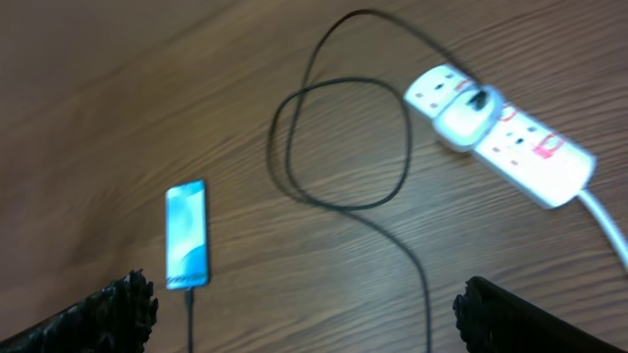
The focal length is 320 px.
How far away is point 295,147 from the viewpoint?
0.460 m

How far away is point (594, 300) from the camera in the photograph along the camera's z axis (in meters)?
0.306

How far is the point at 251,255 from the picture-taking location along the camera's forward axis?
44.5cm

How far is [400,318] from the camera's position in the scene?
1.184ft

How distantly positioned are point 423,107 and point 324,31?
0.211 m

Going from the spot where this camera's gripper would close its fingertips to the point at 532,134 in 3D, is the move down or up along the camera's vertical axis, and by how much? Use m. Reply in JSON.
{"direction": "up", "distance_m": 0.078}

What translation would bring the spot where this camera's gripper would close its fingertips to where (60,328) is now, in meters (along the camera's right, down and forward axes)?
(-0.048, -0.005, -0.034)

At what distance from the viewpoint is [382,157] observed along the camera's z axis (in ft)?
1.351

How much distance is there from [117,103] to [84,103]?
3.91 inches

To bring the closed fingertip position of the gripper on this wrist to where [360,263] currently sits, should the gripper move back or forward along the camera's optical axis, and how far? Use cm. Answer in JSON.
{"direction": "forward", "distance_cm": 29.6}

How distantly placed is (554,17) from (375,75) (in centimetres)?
21.9

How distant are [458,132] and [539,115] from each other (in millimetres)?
109

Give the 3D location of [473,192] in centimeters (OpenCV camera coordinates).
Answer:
(18.7, 2.0, 36.5)

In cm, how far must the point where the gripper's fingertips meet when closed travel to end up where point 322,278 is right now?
32.3

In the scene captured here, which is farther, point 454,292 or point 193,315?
point 193,315

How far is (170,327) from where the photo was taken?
46.3cm

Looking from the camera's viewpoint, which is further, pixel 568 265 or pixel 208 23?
pixel 208 23

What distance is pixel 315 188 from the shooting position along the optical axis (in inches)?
17.10

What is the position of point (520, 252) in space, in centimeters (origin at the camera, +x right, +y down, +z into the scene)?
(22.3, 8.2, 33.6)

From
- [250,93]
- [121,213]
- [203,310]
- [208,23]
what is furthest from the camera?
[208,23]

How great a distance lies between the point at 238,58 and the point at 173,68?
0.476 ft

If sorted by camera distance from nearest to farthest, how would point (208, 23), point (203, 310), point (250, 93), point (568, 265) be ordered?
1. point (568, 265)
2. point (203, 310)
3. point (250, 93)
4. point (208, 23)

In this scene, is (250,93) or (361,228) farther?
(250,93)

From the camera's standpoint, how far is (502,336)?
0.077 m

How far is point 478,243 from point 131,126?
0.601 metres

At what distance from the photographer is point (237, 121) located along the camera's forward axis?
1.671 ft

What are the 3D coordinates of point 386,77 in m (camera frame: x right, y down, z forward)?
(0.103, -0.134, 0.436)
